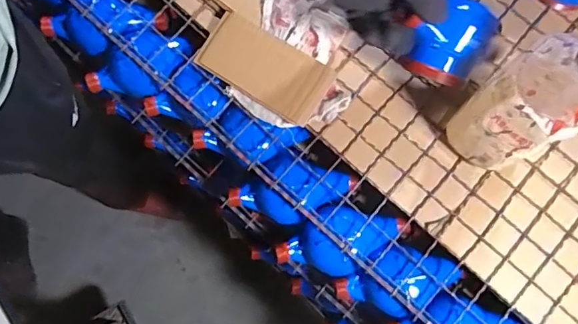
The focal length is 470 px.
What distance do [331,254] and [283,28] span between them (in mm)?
273

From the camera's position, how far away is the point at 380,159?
56.2 cm

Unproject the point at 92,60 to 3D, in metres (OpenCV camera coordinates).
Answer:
(-0.286, -0.147, 0.658)

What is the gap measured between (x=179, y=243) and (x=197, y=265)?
0.077 m

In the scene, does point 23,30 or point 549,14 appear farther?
point 549,14

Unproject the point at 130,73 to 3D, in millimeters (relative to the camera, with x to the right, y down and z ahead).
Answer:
(-200, -112, 575)

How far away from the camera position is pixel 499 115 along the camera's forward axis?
451mm

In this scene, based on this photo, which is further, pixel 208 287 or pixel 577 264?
pixel 208 287

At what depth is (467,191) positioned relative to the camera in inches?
22.15

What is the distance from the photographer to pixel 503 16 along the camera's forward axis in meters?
0.616

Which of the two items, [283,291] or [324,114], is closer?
[324,114]

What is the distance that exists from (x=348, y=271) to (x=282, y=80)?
237 mm

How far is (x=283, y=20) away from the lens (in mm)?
561

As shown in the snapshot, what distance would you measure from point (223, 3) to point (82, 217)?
0.842 meters

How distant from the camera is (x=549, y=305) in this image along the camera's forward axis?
1.774 ft

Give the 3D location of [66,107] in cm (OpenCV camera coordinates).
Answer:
(-29.0, -7.1, 58.7)

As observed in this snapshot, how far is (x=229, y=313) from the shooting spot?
3.761ft

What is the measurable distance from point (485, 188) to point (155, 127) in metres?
0.424

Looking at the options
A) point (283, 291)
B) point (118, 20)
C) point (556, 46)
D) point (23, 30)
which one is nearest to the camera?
point (556, 46)

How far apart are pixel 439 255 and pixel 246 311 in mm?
689

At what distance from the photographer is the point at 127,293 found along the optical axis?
45.37 inches

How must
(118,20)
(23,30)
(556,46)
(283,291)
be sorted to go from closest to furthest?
(556,46), (23,30), (118,20), (283,291)

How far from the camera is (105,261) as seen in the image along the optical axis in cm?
117.0
